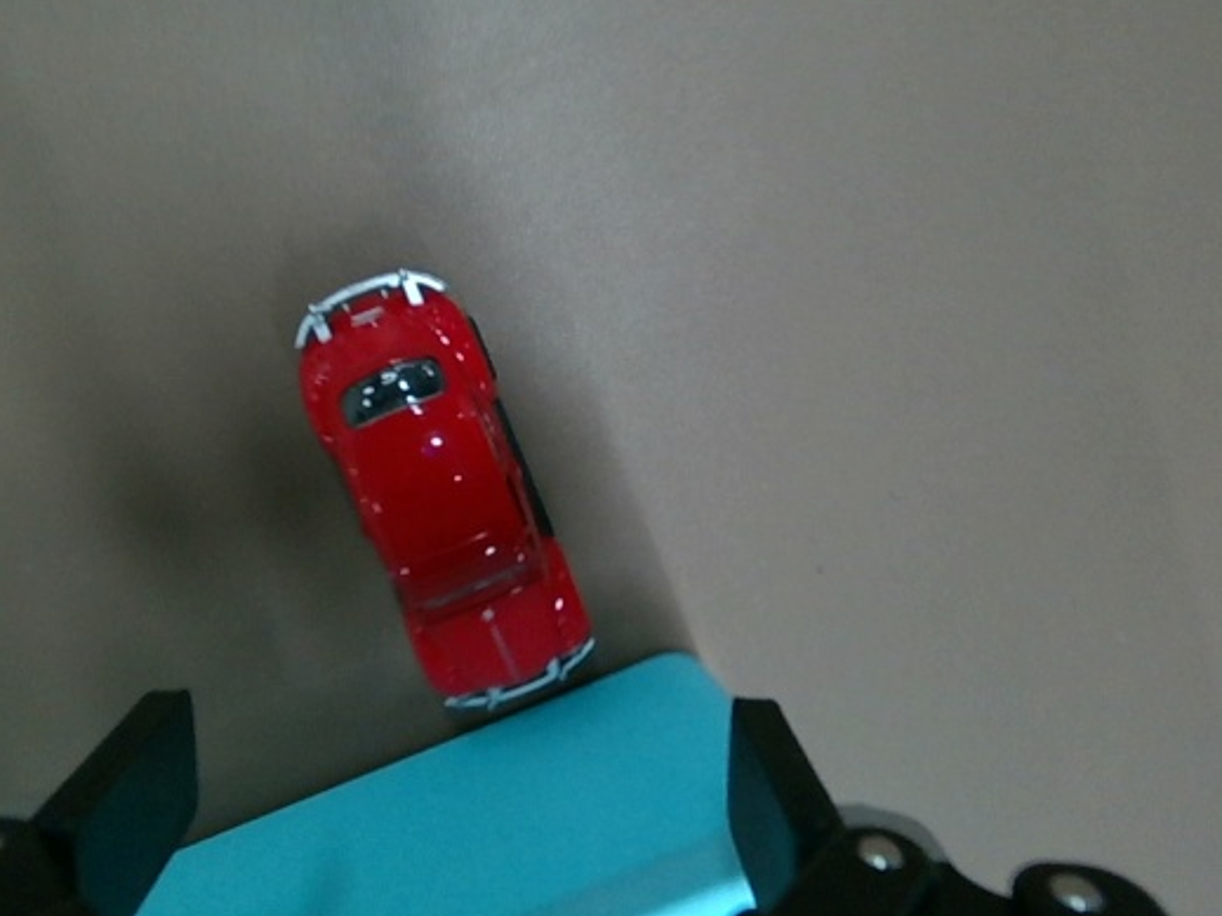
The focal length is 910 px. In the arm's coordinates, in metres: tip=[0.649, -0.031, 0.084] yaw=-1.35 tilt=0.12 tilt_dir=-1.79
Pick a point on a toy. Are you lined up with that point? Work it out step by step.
Toy: pixel (396, 368)
Spot straight below the gripper: (458, 605)
Offset right in the picture ≈ -0.013 m
Offset up in the picture ≈ 0.056 m
Picture right, in the arm's axes = (cos(yaw), sin(yaw)) = (cos(-1.35), sin(-1.35)) = (0.219, -0.976)
Picture up, in the arm's axes = (-sin(yaw), cos(yaw)) = (0.976, 0.219)
Move = offset right × picture right + offset up × picture up = -0.013 × (0.219, -0.976) + 0.056 × (0.976, 0.219) = (0.052, 0.025) m
Target = tip + move = (0.649, -0.031) + (0.052, 0.025) = (0.701, -0.006) m
Distance to move = √(0.052² + 0.025²) = 0.058 m
Lined up (within 0.02 m)? 0.058 ≥ 0.02, so no
